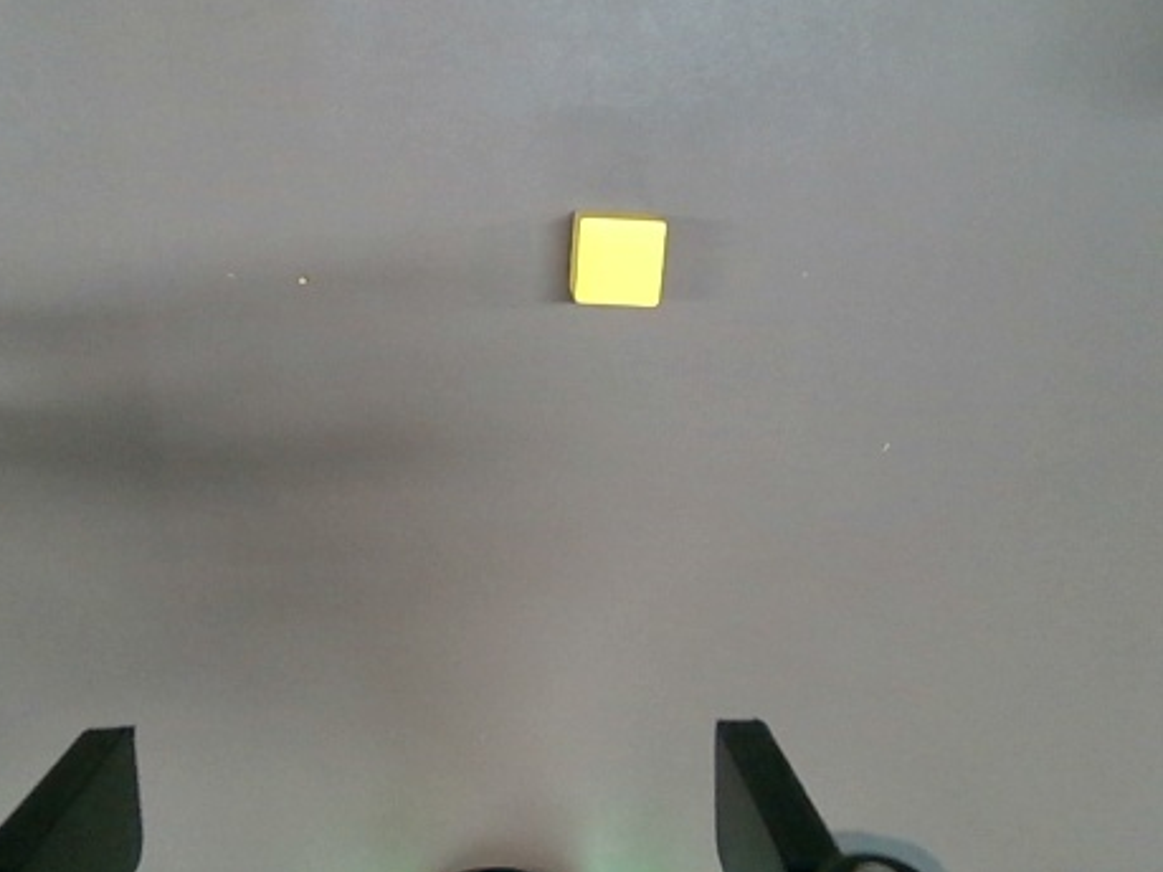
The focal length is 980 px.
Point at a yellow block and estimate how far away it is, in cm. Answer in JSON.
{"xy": [619, 262], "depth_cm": 56.4}
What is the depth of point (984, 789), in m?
0.707
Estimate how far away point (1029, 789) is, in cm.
70.7
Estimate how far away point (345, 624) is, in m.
0.681
